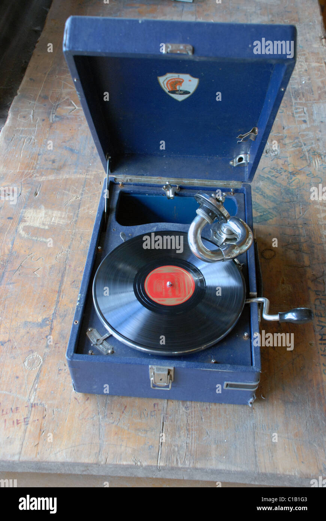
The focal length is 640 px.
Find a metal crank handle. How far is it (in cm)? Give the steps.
Location: (286, 315)
Endpoints: (245, 303), (312, 319)
Span in the image = sqrt((312 - 245)^2 + (319 - 303)^2) = 69 px
True span: about 10.8 cm
Distance = focal length * true span / span in the image = 640 * 10.8 / 69 = 100.2 cm
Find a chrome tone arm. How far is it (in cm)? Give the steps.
Location: (224, 231)
Endpoints: (195, 196), (235, 256)
Span in the image = sqrt((235 - 195)^2 + (256 - 196)^2) = 72 px
True span: about 11.9 cm
Distance = focal length * true span / span in the image = 640 * 11.9 / 72 = 105.8 cm
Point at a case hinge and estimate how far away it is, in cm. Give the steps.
Location: (177, 181)
Endpoints: (113, 178), (241, 185)
Span in the image = sqrt((241 - 113)^2 + (185 - 178)^2) = 128 px
True span: about 24.6 cm
Distance = focal length * true span / span in the image = 640 * 24.6 / 128 = 123.0 cm
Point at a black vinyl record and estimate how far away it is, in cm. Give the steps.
Location: (166, 295)
Endpoints: (93, 282), (241, 308)
Span in the image = sqrt((241 - 93)^2 + (308 - 282)^2) = 150 px
True span: about 25.1 cm
Distance = focal length * true span / span in the image = 640 * 25.1 / 150 = 107.1 cm
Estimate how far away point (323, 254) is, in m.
1.270
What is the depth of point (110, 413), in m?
1.063
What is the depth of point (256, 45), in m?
0.949
